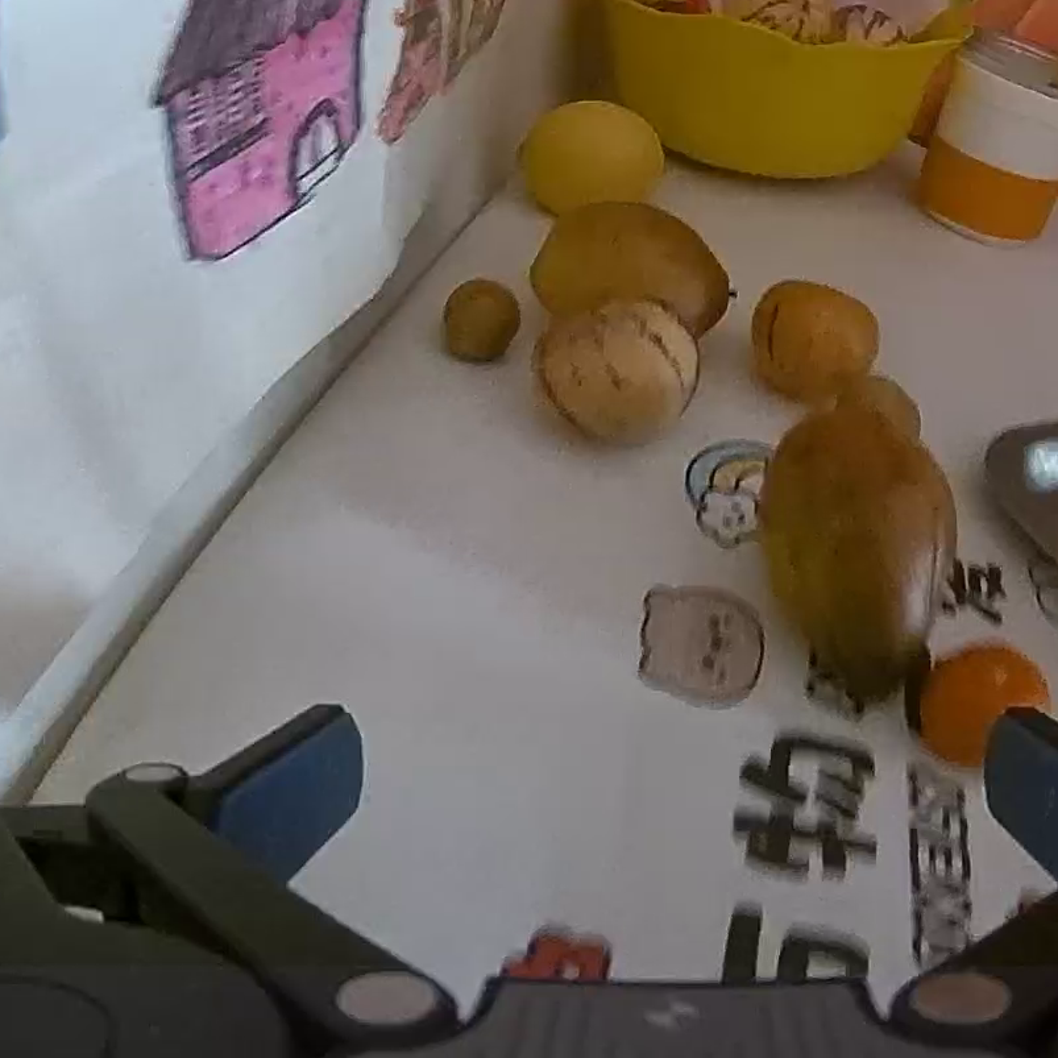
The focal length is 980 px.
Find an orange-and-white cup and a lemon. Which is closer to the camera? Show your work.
Orange-and-white cup: at (1005, 137), depth ≈ 47.0 cm
Lemon: at (588, 156), depth ≈ 39.9 cm
Compare the depths: 39.9 < 47.0
Answer: lemon
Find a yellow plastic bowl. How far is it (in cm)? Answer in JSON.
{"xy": [734, 95], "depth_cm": 44.5}
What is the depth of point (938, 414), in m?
0.360
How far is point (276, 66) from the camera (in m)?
0.192
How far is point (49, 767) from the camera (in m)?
0.176
